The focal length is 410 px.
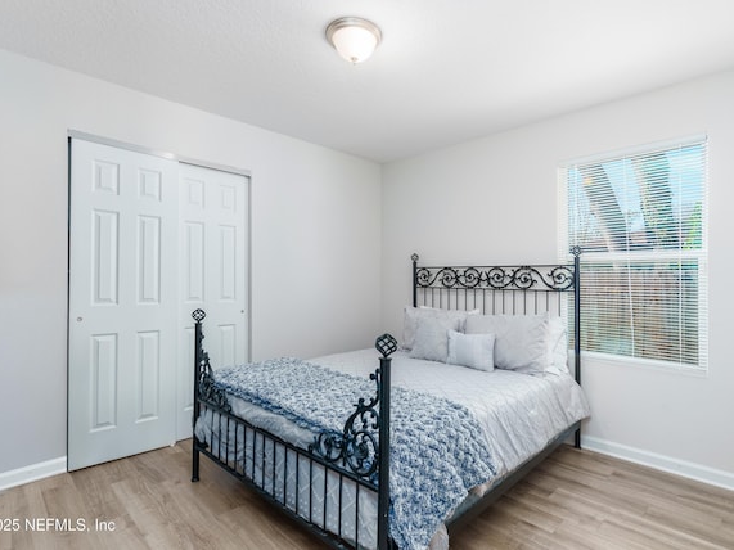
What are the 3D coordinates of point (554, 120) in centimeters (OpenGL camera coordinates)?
(153, 126, -323)

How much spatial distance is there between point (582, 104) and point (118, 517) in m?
3.98

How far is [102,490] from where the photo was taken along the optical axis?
2497 mm

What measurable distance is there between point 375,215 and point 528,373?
2553mm

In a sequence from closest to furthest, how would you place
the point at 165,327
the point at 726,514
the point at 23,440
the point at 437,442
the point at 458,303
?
1. the point at 437,442
2. the point at 726,514
3. the point at 23,440
4. the point at 165,327
5. the point at 458,303

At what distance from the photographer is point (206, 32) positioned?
7.39 feet

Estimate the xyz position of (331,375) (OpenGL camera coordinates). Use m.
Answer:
(-0.22, -0.64, -2.59)

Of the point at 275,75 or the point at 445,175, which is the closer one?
the point at 275,75

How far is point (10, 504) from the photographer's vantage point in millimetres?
2350

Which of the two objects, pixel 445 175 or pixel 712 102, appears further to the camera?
pixel 445 175

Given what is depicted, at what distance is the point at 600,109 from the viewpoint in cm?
298

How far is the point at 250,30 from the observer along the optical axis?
222 centimetres

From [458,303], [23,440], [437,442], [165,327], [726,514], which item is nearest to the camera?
[437,442]

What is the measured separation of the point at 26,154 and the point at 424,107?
266 centimetres

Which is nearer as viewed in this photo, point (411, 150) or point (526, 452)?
point (526, 452)

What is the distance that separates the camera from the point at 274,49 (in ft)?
7.84

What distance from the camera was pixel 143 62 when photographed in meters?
2.59

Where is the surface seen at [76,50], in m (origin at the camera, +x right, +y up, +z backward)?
(-1.72, 1.33, -2.49)

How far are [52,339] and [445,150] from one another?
11.6 ft

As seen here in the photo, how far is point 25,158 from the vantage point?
2.59 meters

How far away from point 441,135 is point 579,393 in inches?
97.1

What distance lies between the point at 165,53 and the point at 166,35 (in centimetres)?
21

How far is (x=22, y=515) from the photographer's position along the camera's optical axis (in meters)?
2.24
